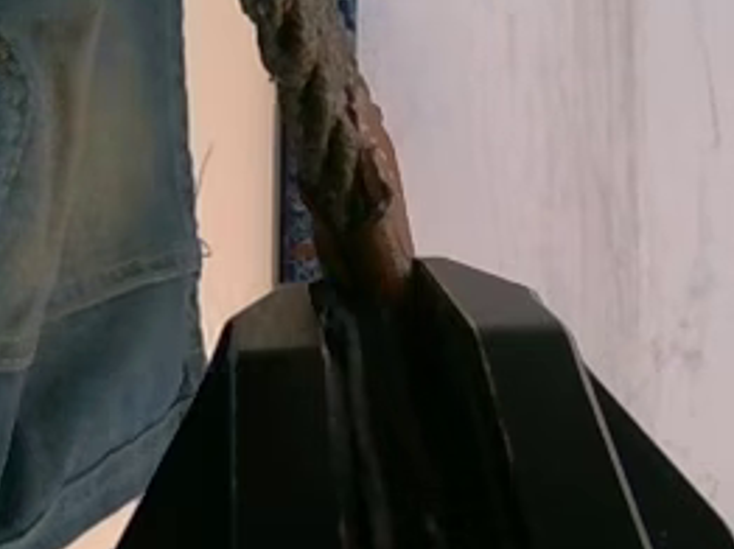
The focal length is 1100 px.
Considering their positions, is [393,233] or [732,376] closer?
[393,233]

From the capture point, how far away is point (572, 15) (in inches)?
27.77

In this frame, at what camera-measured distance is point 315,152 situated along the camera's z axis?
8.7 centimetres

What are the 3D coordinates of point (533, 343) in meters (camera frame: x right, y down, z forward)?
(0.011, 0.005, 0.074)

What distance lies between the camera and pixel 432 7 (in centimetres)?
71.4

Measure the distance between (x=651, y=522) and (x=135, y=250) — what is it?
0.388 meters

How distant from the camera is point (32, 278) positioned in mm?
324

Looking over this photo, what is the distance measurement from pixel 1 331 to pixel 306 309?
0.819ft

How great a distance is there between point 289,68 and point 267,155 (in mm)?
565

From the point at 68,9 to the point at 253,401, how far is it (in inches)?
11.19

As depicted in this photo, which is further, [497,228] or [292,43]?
[497,228]

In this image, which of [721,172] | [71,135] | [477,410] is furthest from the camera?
[721,172]

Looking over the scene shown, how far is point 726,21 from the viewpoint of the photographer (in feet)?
2.274

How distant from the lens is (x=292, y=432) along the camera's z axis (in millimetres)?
68

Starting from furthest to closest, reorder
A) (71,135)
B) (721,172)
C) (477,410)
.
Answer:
(721,172) → (71,135) → (477,410)

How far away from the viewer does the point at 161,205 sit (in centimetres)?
46.3

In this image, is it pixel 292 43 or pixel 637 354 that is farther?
pixel 637 354

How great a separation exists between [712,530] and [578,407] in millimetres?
11

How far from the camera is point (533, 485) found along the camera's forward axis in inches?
2.54

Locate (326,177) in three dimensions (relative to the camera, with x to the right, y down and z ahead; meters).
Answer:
(-0.003, -0.008, 0.088)

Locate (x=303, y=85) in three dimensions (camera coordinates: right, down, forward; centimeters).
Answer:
(-0.5, -1.5, 8.7)

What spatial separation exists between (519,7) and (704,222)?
0.597 ft

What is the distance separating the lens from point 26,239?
0.311 metres
